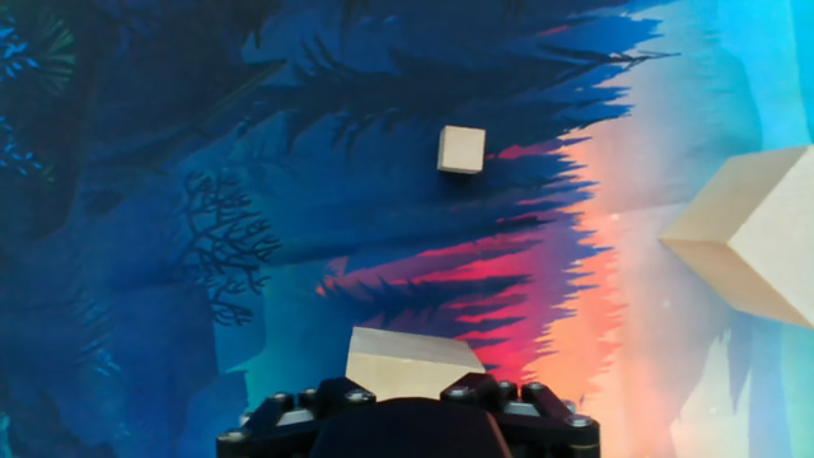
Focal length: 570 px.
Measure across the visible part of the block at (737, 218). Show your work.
Physical span: about 7.9 cm
Edge pixels: (737, 157), (737, 308)
Span in the image = 308 - 157 = 151 px
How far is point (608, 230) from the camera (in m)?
0.306
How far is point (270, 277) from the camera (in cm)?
29.2
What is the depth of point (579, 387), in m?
0.308
